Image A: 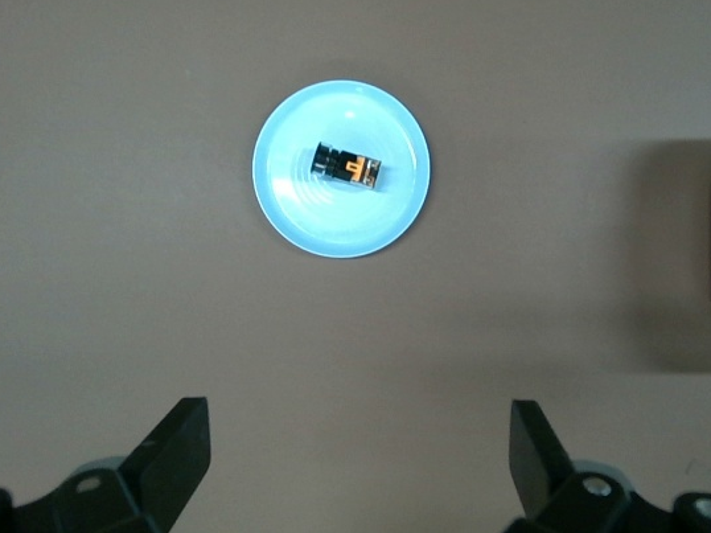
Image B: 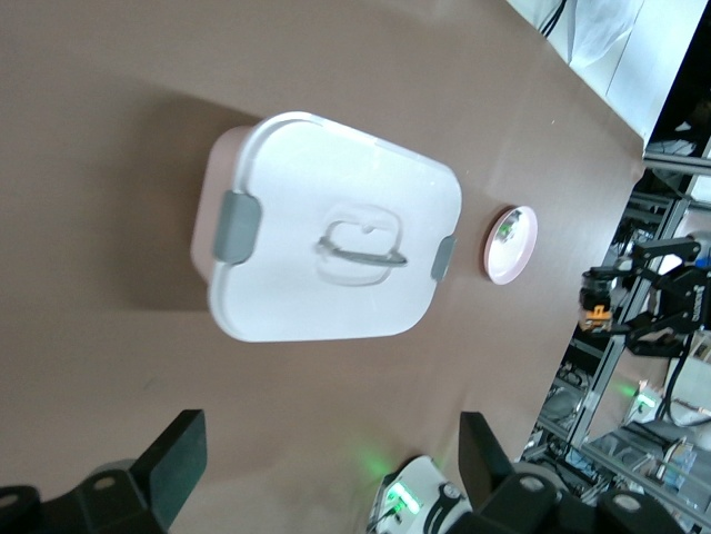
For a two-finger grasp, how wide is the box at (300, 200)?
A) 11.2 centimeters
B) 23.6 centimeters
B
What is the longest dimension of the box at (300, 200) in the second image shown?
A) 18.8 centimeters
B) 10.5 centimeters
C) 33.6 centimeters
C
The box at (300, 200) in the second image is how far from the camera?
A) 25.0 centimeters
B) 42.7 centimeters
B
